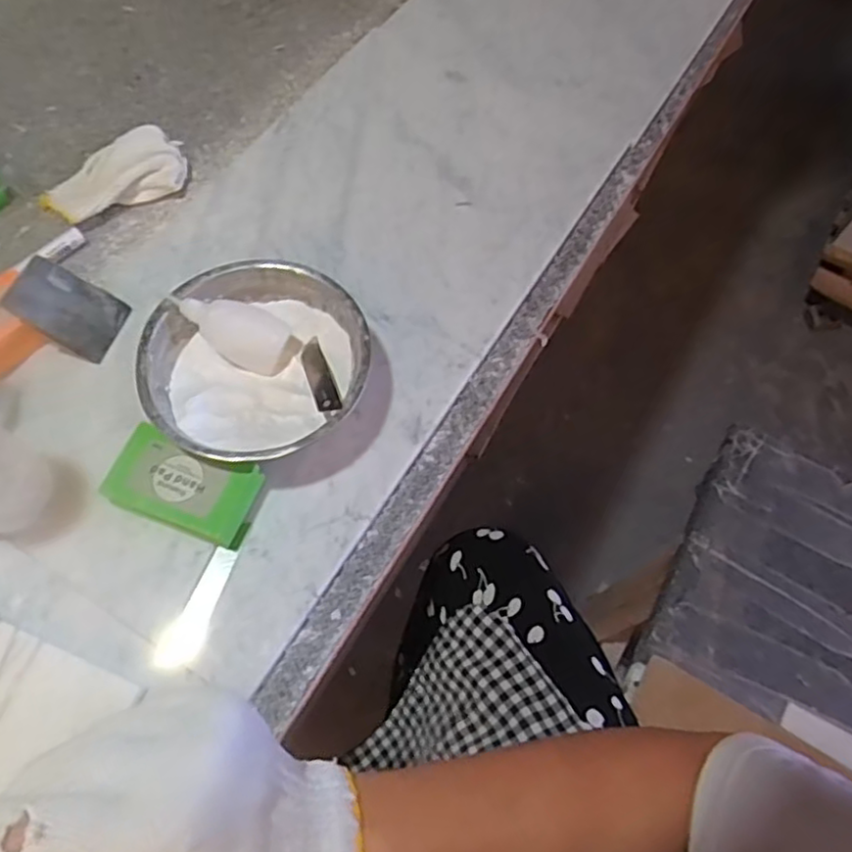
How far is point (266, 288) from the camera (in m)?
0.472
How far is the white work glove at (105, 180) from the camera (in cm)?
60.4
